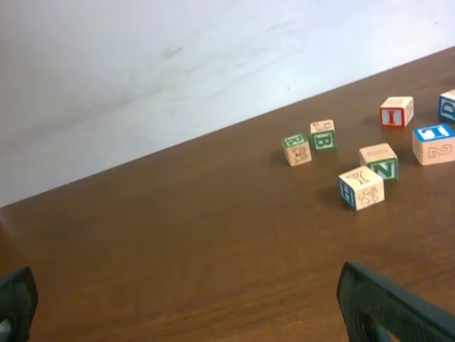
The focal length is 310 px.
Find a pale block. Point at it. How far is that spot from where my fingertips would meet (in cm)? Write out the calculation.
Where the fingertips would meet: at (185, 281), depth ≈ 9.5 cm
Pale block: at (360, 181), depth ≈ 31.0 cm
Ahead = object depth − fingertip depth = 31.0 − 9.5 = 21.5 cm
Right of the fingertips ≈ 17.5 cm
Down from the fingertips ≈ -2.4 cm
Total distance = √(ahead² + right² + down²) = √(21.5² + 17.5² + (-2.4)²) = 27.8 cm
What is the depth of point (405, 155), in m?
0.36
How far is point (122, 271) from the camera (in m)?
0.38
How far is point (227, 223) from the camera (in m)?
0.38
